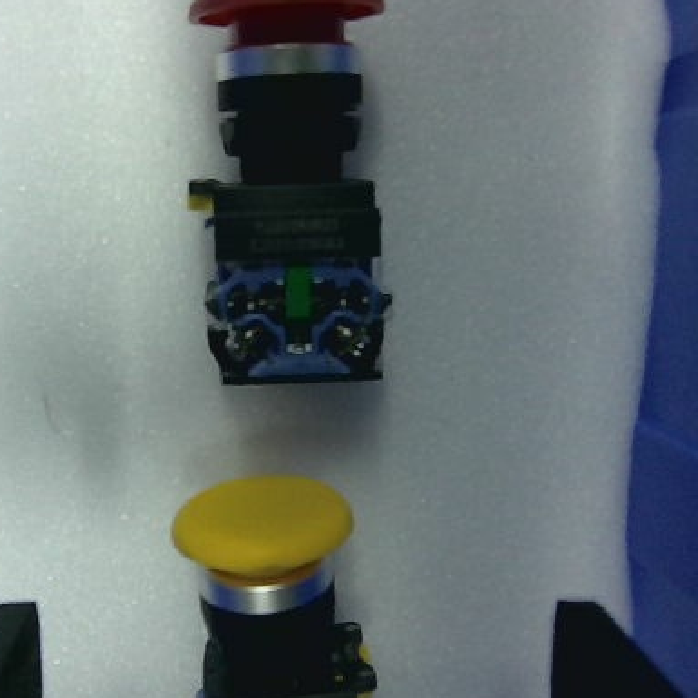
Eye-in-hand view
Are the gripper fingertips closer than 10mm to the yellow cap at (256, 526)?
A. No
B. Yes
A. No
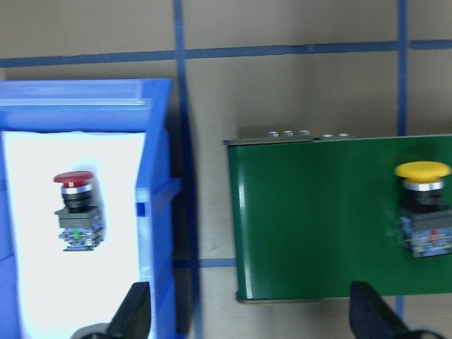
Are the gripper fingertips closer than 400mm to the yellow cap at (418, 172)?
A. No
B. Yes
B. Yes
